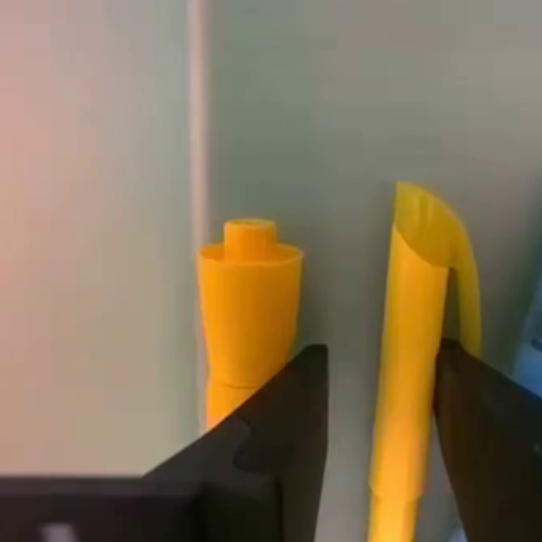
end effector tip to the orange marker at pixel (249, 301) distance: 4 centimetres
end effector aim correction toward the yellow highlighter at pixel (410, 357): Right 0 centimetres; up 1 centimetre
